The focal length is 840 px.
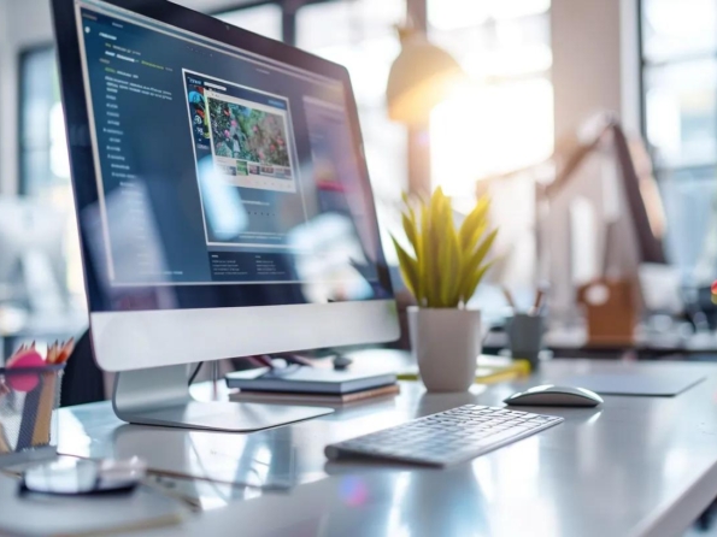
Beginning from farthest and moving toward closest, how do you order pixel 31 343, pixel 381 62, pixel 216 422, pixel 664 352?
pixel 381 62
pixel 664 352
pixel 216 422
pixel 31 343

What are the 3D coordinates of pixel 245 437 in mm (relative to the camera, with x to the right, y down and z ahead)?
(-107, 160, 789)

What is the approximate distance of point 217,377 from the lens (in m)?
1.25

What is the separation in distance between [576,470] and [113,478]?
13.2 inches

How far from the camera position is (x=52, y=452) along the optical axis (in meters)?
0.71

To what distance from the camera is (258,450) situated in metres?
0.71

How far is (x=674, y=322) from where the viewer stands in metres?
2.92

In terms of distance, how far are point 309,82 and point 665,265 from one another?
86.4 inches

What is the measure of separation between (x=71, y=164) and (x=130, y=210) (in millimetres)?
73

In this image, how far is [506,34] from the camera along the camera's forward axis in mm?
5533

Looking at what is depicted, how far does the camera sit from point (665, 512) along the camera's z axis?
51 cm

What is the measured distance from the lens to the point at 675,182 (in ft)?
16.3

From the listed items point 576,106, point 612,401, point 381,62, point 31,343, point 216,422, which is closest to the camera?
point 31,343

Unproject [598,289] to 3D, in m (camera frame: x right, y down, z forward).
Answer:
(0.74, 0.07, 2.58)

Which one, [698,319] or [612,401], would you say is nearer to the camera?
[612,401]

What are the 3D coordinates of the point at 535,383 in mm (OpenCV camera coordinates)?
(267, 174, 1262)

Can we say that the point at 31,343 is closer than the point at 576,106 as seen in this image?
Yes

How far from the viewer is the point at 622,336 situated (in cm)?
250

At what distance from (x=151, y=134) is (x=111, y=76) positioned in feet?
0.22

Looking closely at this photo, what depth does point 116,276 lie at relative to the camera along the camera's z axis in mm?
783

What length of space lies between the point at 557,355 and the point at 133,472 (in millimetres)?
1976

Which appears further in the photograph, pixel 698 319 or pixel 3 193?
pixel 3 193

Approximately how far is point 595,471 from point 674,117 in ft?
16.0
